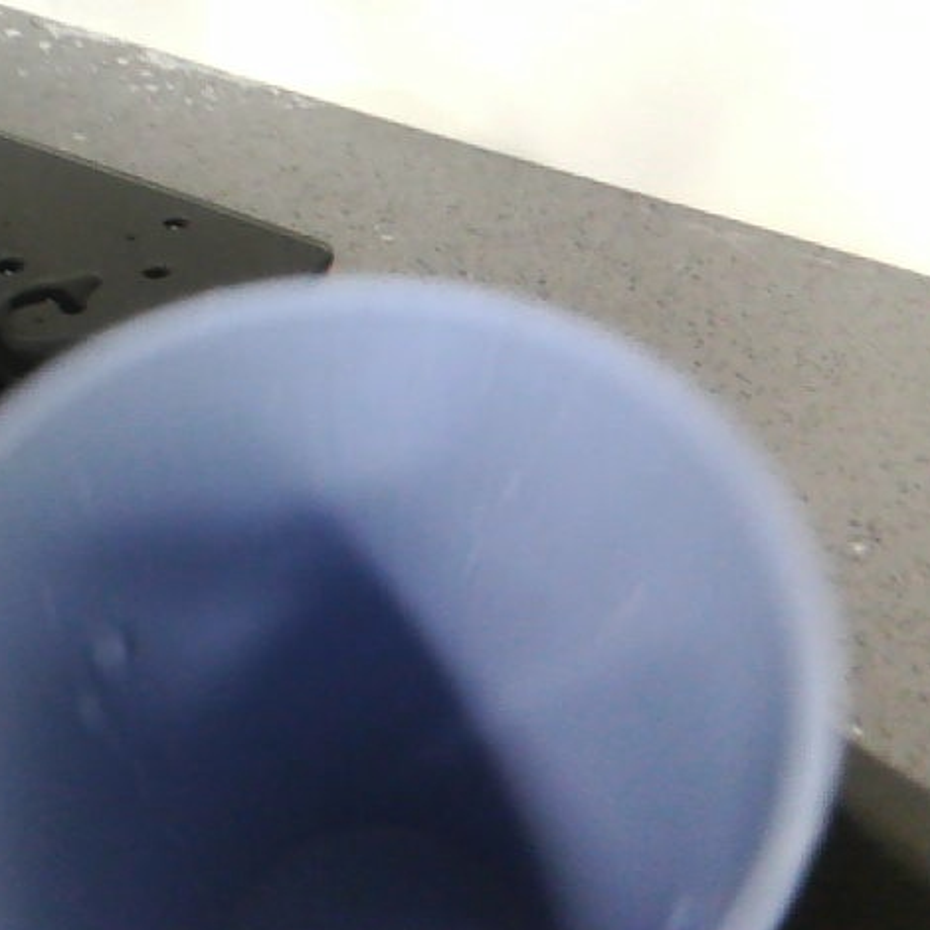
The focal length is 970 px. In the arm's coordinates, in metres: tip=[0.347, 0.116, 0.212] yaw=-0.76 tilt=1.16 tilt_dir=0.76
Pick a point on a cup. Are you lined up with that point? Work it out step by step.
Cup: at (345, 612)
Where the gripper would land, going straight down: (339, 889)
Error right in the image ≈ -0.004 m
Error up in the image ≈ 0.013 m
Image right, in the arm's axes = (cos(yaw), sin(yaw)) = (cos(-0.76), sin(-0.76)) = (0.725, -0.689)
Image up, in the arm's axes = (-sin(yaw), cos(yaw)) = (0.689, 0.725)
Move = error right × image right + error up × image up = -0.004 × (0.725, -0.689) + 0.013 × (0.689, 0.725) = (0.006, 0.012) m
Goal = tip + move = (0.347, 0.116) + (0.006, 0.012) = (0.353, 0.128) m
Distance to move = √(0.006² + 0.012²) = 0.013 m
Lined up (within 0.02 m)? 0.013 < 0.02, so yes
